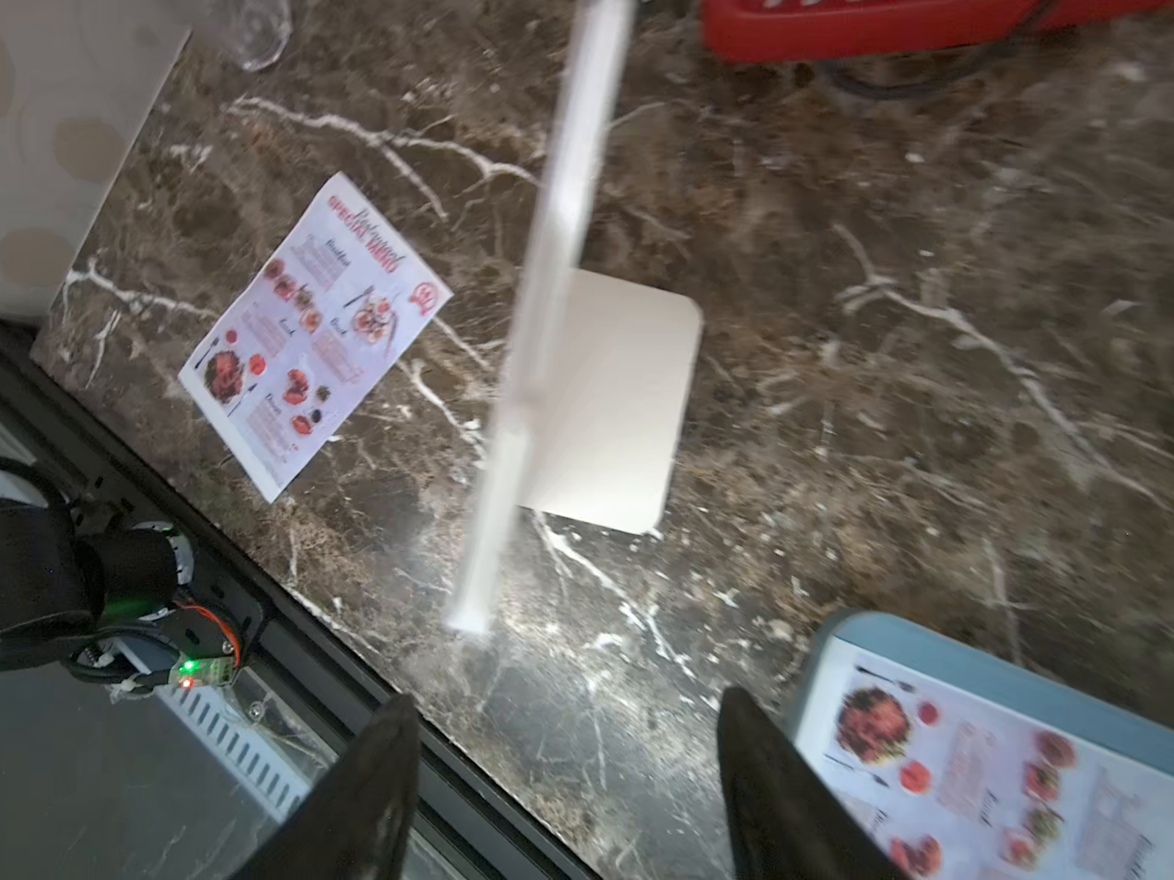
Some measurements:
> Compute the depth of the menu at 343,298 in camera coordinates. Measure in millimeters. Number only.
381
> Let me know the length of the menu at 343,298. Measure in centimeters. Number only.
20.9
